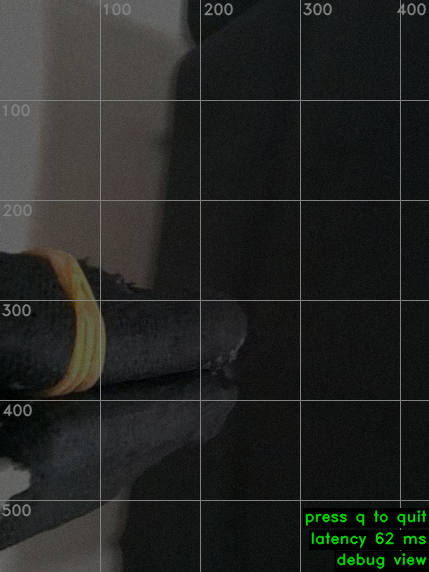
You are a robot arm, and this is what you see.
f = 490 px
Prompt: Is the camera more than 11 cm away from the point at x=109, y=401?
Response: no

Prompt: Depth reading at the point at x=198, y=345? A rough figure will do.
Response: about 7 cm

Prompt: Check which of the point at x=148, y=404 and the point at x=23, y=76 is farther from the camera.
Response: the point at x=23, y=76

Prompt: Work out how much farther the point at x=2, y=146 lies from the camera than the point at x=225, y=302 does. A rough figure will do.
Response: about 60 cm

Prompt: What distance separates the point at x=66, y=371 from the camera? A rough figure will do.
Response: about 6 cm

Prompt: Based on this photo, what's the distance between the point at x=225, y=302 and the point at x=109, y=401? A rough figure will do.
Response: about 3 cm

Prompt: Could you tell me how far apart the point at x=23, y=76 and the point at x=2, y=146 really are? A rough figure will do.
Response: about 10 cm

